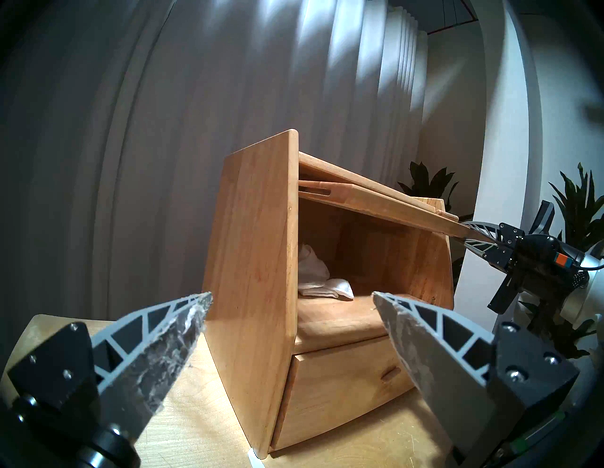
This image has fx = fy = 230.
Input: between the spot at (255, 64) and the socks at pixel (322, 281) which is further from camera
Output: the spot at (255, 64)
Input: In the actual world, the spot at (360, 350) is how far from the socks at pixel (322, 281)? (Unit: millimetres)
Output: approximately 146 mm
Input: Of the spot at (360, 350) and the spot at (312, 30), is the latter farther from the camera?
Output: yes
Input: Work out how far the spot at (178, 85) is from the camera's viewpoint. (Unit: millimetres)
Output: approximately 853 mm
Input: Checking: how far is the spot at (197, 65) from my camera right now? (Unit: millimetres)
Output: approximately 877 mm
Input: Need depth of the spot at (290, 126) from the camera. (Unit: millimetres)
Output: approximately 1157 mm
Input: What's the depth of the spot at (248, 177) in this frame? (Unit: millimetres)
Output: approximately 353 mm
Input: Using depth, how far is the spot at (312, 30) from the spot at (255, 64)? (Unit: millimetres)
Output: approximately 460 mm
